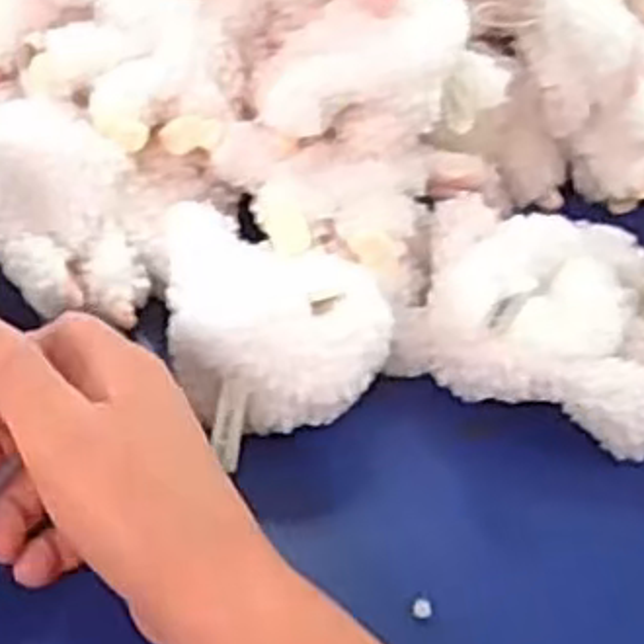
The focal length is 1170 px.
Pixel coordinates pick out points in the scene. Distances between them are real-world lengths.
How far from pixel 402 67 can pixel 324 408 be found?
0.448 feet

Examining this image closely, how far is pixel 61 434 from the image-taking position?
13.63 inches

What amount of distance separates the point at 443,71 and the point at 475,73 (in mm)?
25

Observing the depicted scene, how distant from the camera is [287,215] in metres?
0.47

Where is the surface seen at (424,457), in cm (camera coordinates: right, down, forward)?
(3.9, 5.3, 47.0)

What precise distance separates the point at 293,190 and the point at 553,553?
0.17m

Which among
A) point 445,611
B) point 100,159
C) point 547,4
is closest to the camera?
point 445,611

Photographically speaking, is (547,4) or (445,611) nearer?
(445,611)

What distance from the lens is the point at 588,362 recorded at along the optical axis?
0.48m

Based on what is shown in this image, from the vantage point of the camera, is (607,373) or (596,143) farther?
(596,143)

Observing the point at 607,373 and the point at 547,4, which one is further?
the point at 547,4

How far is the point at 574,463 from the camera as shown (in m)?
0.48

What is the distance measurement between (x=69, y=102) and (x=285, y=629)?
26.8 cm

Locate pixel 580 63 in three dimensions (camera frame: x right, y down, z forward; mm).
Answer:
(110, -111, 517)

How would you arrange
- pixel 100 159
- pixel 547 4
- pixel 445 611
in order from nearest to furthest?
pixel 445 611 < pixel 100 159 < pixel 547 4

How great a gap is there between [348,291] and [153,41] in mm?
148

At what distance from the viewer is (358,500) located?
456 mm

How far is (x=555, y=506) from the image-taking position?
1.543ft

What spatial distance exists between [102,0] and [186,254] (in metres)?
0.13

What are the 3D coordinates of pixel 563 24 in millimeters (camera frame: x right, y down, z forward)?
(105, -132, 529)

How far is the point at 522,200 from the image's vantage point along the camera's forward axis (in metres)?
0.58

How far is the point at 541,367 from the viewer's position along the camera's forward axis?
47.0 centimetres

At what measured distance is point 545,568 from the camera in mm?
453
